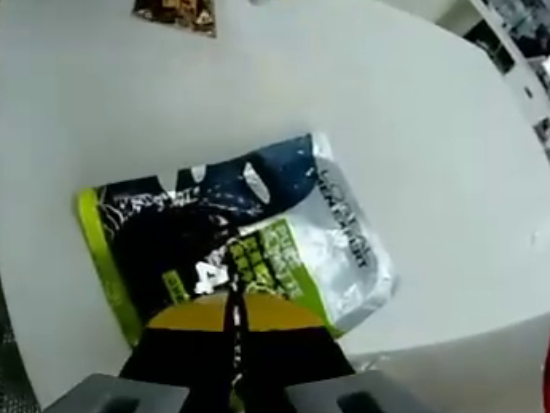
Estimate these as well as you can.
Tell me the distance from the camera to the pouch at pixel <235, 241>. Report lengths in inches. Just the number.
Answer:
6.4
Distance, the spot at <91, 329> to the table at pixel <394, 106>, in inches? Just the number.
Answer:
12.1
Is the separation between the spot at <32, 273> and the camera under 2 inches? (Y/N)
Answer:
N.
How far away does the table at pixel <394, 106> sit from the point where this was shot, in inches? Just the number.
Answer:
12.1
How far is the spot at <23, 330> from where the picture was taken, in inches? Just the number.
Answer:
4.0
